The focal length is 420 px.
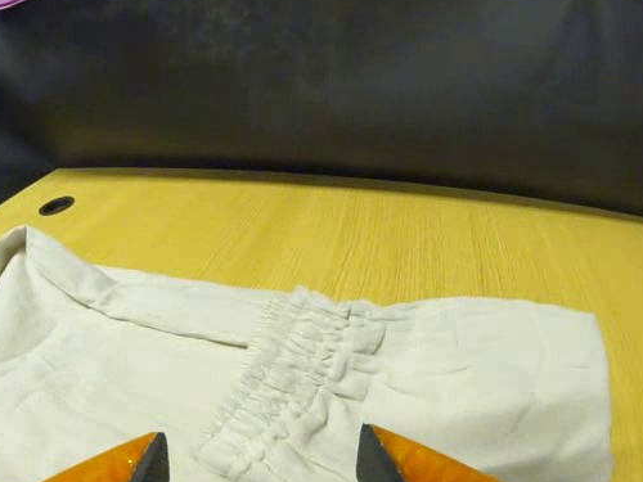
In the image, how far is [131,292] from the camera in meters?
0.327

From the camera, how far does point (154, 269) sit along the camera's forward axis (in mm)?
372

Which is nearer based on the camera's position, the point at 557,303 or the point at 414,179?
the point at 557,303

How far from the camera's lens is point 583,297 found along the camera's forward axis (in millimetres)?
328

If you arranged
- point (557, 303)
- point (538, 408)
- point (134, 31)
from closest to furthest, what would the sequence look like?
point (538, 408) < point (557, 303) < point (134, 31)

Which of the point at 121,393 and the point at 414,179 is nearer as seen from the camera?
the point at 121,393

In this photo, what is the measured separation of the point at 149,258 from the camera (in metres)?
0.388

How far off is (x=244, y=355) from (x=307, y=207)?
0.261 m

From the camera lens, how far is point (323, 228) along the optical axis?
441 millimetres

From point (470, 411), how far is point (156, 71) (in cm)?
51.8

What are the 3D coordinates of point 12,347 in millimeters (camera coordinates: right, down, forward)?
(-244, 95, 251)

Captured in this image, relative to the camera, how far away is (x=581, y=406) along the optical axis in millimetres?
195

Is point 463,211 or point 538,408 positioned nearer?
point 538,408

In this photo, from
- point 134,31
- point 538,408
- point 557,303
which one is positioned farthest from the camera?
point 134,31

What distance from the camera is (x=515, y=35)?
36.0 cm

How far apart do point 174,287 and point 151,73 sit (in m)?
0.325

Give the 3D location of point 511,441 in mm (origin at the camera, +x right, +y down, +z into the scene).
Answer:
(107, 117, 181)

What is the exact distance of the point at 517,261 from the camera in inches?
15.09

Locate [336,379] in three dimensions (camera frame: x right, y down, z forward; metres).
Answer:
(0.010, 0.089, 0.222)

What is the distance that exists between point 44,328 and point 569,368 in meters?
0.395

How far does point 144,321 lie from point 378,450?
0.759 feet

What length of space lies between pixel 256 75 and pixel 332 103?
0.095 meters

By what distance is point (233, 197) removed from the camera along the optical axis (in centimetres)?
50.7
